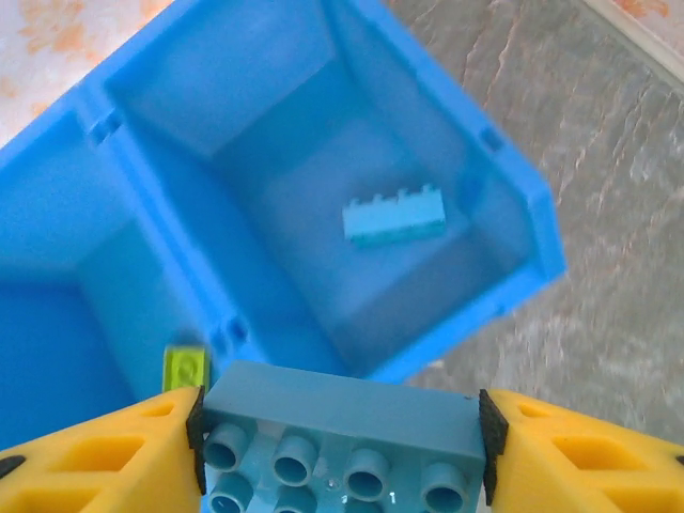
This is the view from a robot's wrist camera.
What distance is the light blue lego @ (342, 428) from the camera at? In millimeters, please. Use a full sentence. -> As far as I can tell, the light blue lego @ (342, 428) is 84 millimetres from the camera.
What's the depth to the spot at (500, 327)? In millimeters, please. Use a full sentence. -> From the lens, the spot at (500, 327) is about 272 millimetres away.
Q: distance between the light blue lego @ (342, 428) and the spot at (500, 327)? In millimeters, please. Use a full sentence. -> The segment joining the light blue lego @ (342, 428) and the spot at (500, 327) has a length of 214 millimetres.
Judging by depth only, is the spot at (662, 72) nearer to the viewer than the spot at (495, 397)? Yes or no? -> no
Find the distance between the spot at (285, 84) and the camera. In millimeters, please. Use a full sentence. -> The spot at (285, 84) sits 315 millimetres from the camera.
